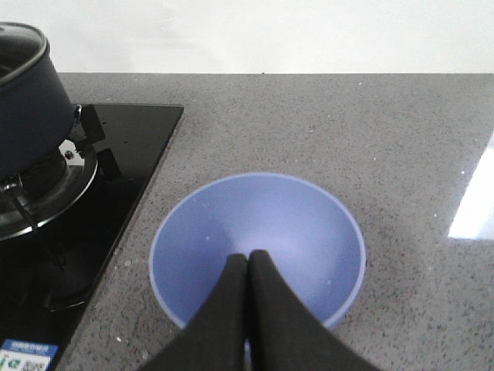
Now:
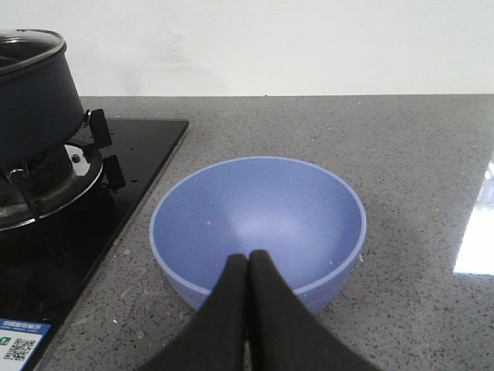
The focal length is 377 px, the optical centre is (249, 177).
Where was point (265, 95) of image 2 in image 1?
[263, 73]
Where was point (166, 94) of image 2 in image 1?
[158, 71]
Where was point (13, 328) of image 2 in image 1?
[22, 350]
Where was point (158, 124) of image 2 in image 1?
[152, 110]
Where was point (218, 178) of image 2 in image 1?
[216, 195]
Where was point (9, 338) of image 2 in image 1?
[18, 361]
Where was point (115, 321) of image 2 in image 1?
[120, 339]
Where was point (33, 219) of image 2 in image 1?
[31, 228]
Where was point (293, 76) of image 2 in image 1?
[292, 53]
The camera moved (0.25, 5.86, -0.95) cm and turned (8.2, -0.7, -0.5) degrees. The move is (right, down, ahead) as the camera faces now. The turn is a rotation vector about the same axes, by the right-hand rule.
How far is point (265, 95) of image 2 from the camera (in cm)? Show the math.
Match in image 1: (263, 73)
Lens distortion: small
Corrected for the turn = (263, 73) rotated by (-8.2, 0.7, 0.5) degrees = (268, 129)
Parallax in y = 129 − 95 = 34 px
Pixels from centre = 129 − 177 = -48 px
Depth = (focal length × move down − pixels from centre × move ahead) / parallax = (377 × 5.86 − (-48) × (-0.95)) / 34 = (2209.22 − 45.6) / 34 = 2163.62 / 34 = 63.6 cm
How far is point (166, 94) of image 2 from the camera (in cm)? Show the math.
Match in image 1: (158, 71)
Lens distortion: small
Corrected for the turn = (158, 71) rotated by (-8.2, 0.7, 0.5) degrees = (166, 127)
Parallax in y = 127 − 94 = 33 px
Pixels from centre = 127 − 177 = -50 px
Depth = (focal length × move down − pixels from centre × move ahead) / parallax = (377 × 5.86 − (-50) × (-0.95)) / 33 = (2209.22 − 47.5) / 33 = 2161.72 / 33 = 65.5 cm
